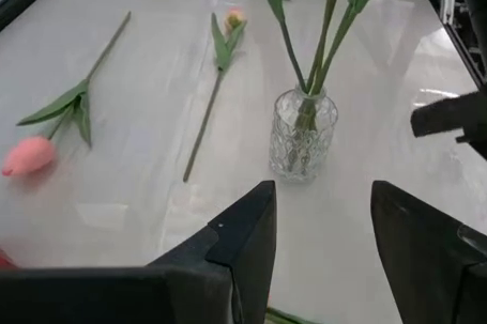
(1) Give your best guess for how wide the pink tulip bud at (33, 154) is.
Solution: About 31 mm.
